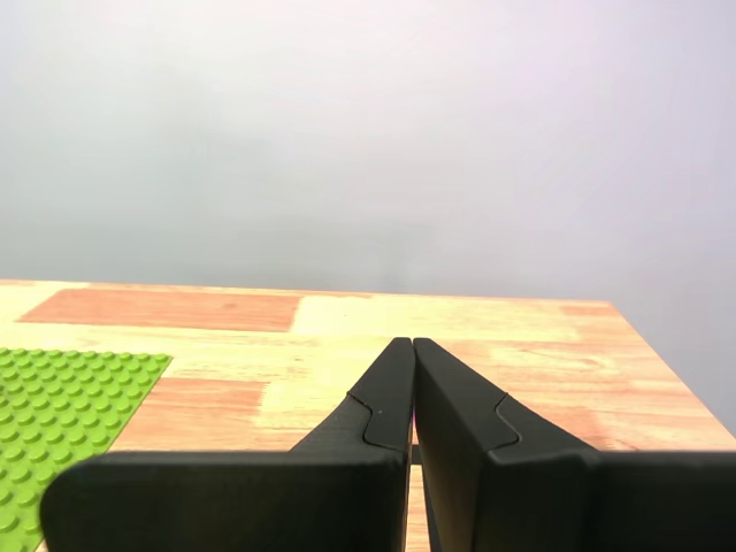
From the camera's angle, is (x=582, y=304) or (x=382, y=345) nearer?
(x=382, y=345)

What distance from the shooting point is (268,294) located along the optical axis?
524 mm

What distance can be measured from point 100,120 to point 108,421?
0.843m

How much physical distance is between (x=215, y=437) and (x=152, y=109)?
2.751 feet

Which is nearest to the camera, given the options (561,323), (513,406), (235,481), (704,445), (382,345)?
(235,481)

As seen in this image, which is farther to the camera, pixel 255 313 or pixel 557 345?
pixel 255 313

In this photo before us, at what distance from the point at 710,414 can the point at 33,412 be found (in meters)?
0.530

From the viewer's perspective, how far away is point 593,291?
1062mm

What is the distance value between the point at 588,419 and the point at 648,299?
0.855 m

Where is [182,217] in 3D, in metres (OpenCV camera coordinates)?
(-0.442, -0.132, 1.035)

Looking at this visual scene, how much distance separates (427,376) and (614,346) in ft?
1.397

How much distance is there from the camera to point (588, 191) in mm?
966

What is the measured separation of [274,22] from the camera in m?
0.858

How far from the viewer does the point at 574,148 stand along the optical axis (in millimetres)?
930

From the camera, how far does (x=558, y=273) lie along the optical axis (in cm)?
105.0

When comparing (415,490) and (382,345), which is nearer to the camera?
(415,490)

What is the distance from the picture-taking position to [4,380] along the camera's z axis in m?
0.377

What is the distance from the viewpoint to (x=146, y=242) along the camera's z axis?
106.1 centimetres

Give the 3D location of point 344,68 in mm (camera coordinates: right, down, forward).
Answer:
(-61, -407, 887)

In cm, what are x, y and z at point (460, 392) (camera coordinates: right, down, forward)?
(1.4, 1.9, 7.5)

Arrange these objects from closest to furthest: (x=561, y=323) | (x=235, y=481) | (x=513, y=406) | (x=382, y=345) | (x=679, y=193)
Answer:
(x=235, y=481) < (x=513, y=406) < (x=382, y=345) < (x=561, y=323) < (x=679, y=193)

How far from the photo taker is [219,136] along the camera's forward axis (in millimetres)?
954

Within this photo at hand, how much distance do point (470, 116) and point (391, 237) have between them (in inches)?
12.06
